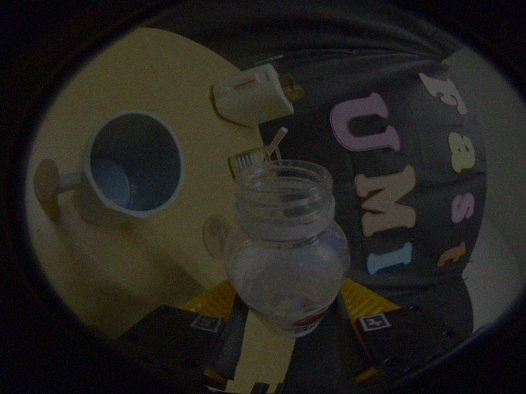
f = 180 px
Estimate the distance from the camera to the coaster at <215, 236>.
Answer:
290 mm.
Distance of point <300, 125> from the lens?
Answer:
735 mm.
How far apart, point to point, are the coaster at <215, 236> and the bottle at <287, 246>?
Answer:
239 mm.
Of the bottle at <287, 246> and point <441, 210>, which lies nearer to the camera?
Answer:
The bottle at <287, 246>.
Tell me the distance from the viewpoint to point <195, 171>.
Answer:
301 mm.
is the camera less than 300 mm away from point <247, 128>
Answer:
No.
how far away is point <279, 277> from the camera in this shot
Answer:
78 mm.
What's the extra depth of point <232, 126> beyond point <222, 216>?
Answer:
130 mm.
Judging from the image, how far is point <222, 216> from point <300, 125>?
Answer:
629 mm.
